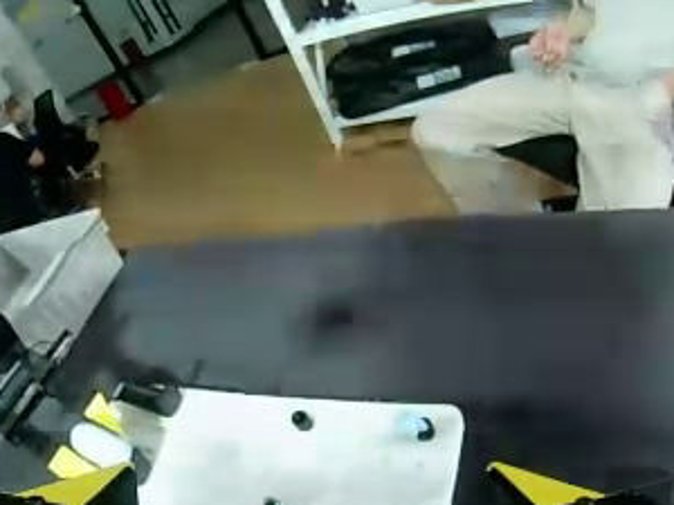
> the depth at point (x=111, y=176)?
3.22 meters
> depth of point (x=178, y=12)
3.66 meters
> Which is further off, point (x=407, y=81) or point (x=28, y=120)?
point (x=28, y=120)
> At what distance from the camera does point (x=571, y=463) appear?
0.22 meters
